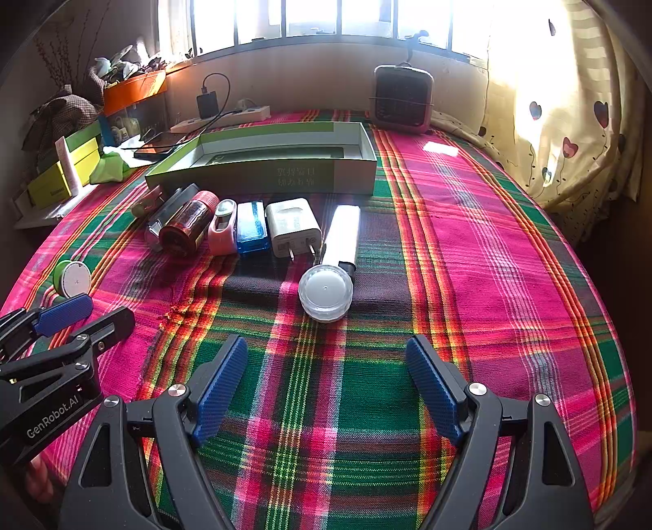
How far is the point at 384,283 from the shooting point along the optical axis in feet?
0.496

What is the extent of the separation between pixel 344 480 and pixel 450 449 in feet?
0.163

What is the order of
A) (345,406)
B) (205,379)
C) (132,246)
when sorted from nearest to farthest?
(205,379), (345,406), (132,246)

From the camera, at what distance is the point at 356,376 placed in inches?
4.40

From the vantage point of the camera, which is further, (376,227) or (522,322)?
(376,227)

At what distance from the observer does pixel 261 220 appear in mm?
174

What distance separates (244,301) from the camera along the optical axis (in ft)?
0.468

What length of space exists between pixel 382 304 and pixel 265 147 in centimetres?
29.6

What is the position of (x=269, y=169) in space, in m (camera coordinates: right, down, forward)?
(-0.049, -0.093, 0.208)

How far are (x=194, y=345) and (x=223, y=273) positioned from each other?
0.178 feet

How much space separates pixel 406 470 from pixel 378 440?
0.79 inches

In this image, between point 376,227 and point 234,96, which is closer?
point 376,227

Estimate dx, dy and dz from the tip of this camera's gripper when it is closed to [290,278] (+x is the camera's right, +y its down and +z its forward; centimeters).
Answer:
(-2.2, -3.4, 2.5)

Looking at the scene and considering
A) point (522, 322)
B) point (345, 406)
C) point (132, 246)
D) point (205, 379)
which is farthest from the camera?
point (132, 246)

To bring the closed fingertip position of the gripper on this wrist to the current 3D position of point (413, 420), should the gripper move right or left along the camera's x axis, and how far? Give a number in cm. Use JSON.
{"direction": "right", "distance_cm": 3.9}

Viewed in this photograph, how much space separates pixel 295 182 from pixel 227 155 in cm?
17.1

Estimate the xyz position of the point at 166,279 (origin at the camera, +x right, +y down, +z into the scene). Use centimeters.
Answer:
(-11.3, 0.4, 15.4)

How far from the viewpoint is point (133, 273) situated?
15.9cm

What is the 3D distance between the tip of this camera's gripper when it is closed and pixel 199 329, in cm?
7.3

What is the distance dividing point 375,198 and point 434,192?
70 millimetres

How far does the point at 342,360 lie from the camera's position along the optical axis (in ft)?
0.387

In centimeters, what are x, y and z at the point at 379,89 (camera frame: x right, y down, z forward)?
(10.1, -33.6, 35.9)

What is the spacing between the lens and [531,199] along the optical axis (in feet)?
0.814

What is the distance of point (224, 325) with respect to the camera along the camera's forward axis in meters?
0.132

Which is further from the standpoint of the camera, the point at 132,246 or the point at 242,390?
the point at 132,246

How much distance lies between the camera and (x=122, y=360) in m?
0.109

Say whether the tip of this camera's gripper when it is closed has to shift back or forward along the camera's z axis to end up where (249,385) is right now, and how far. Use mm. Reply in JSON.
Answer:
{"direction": "back", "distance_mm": 21}
